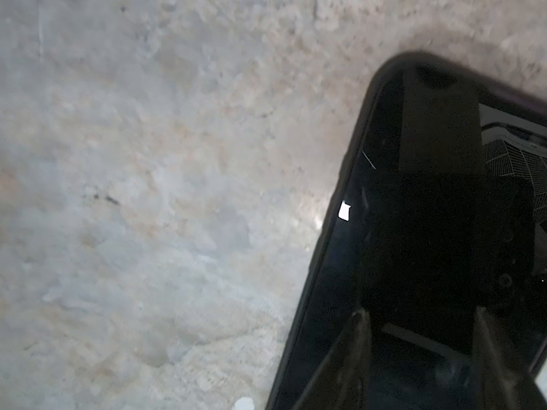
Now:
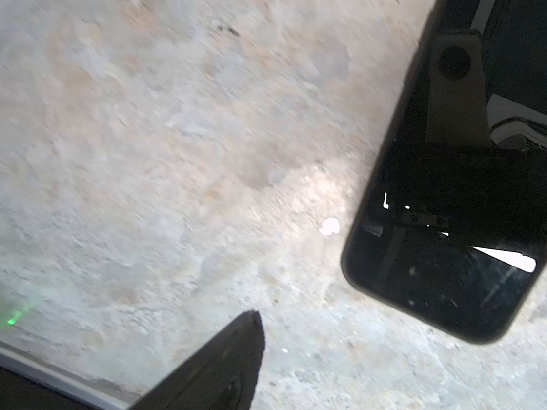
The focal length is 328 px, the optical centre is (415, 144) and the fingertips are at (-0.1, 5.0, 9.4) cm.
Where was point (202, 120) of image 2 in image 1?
[85, 294]
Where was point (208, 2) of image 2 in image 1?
[79, 168]
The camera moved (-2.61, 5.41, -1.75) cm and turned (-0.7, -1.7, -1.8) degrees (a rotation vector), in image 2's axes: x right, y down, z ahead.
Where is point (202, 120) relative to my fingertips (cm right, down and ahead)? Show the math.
In image 1: (85, 294)
Lens distortion: small
Without the rotation = (85, 294) rotated by (0.7, 1.7, 1.8) degrees = (101, 275)
Parallax in y = 275 - 120 = 155 px
Pixels from centre = 275 - 144 = 131 px
Depth = (focal length * move down - pixels from centre * move ahead) / parallax = (328 * 5.41 - 131 * (-1.75)) / 155 = (1774.48 - (-229.25)) / 155 = 2003.73 / 155 = 12.9 cm
Right of the camera = (x - centre x) * depth / focal length = (202 - 415) * 12.9 / 328 = -8.4 cm
Down from the camera = (y - centre y) * depth / focal length = (120 - 144) * 12.9 / 328 = -0.9 cm
From the fingertips = (right, down, depth) - fingertips = (-8.4, -0.9, 12.9) - (-0.1, 5.0, 9.4) = (-8.3, -5.9, 3.5) cm
Is that point where the fingertips would close? no
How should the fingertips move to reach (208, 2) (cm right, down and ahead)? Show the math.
In image 1: (79, 168)
Lens distortion: small
Without the rotation = (79, 168) rotated by (0.7, 1.7, 1.8) degrees = (98, 153)
Parallax in y = 153 - 2 = 151 px
Pixels from centre = 153 - 144 = 9 px
Depth = (focal length * move down - pixels from centre * move ahead) / parallax = (328 * 5.41 - 9 * (-1.75)) / 151 = (1774.48 - (-15.75)) / 151 = 1790.23 / 151 = 11.9 cm
Right of the camera ~ -7.5 cm
Down from the camera ~ -4.9 cm
From the fingertips = (right, down, depth) - fingertips = (-7.5, -4.9, 11.9) - (-0.1, 5.0, 9.4) = (-7.4, -9.9, 2.5) cm
Is that point where the fingertips would close? no
